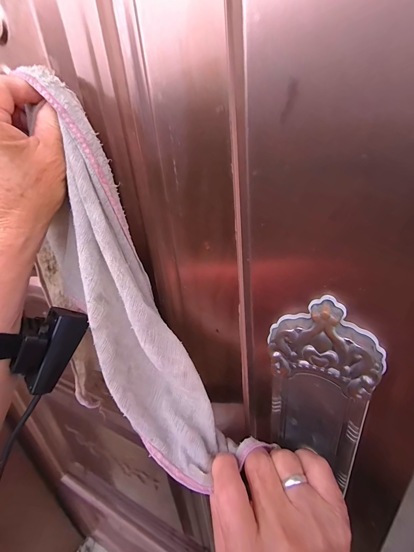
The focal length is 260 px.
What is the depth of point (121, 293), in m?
0.16
